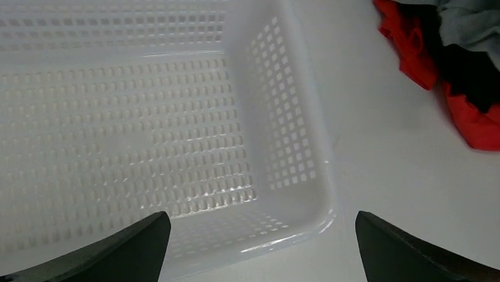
Operator: With the white basket at pixel x=156, y=93 as the reference, is the grey garment at pixel x=481, y=10 to its left or right in the image?
Options: right | left
Robot: right
Operator: Relative to the photo, should the white basket at pixel x=156, y=93 be pushed down or up so it arrives at the grey garment at pixel x=481, y=10?
Options: down | up
Robot: up
Operator: Is 100 mm forward too far, in the sense that the gripper's fingertips would go past the white basket at pixel x=156, y=93?
Options: No | Yes
Robot: No
